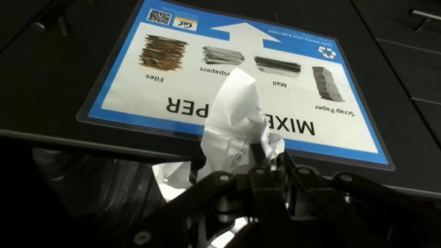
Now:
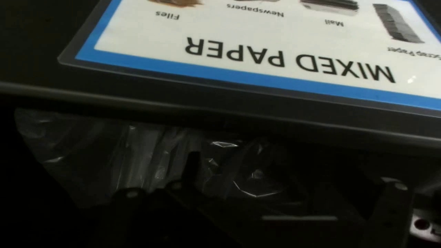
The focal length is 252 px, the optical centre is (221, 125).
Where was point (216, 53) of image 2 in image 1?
[188, 111]
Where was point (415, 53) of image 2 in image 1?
[335, 110]
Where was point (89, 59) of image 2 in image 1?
[97, 117]
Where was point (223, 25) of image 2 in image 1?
[195, 87]
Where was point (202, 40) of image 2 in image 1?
[179, 99]
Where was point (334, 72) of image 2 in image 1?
[272, 126]
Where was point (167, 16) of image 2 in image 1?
[154, 78]
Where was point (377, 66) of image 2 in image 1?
[304, 122]
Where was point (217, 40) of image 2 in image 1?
[190, 100]
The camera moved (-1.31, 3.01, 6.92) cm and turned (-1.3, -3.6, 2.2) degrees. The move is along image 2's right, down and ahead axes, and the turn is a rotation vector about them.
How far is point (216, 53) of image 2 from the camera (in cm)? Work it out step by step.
Same point in image 1: (188, 111)
Lens distortion: small
Corrected for the turn = (188, 111) rotated by (1.3, 3.6, -2.2) degrees = (203, 106)
Parallax in y = 106 - 53 = 53 px
Pixels from centre = 106 - 125 = -19 px
Depth = (focal length · move down - pixels from centre · move ahead) / parallax = (252 · 3.01 - (-19) · 6.92) / 53 = (758.52 - (-131.48)) / 53 = 890 / 53 = 16.8 cm
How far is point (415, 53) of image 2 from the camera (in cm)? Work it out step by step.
Same point in image 1: (335, 110)
Lens distortion: small
Corrected for the turn = (335, 110) rotated by (1.3, 3.6, -2.2) degrees = (354, 99)
Parallax in x = 354 - 415 = -61 px
Pixels from centre = 354 - 221 = 133 px
Depth = (focal length · move right - pixels from centre · move ahead) / parallax = (252 · (-1.31) - 133 · 6.92) / (-61) = (-330.12 - 920.36) / (-61) = -1250.48 / (-61) = 20.5 cm
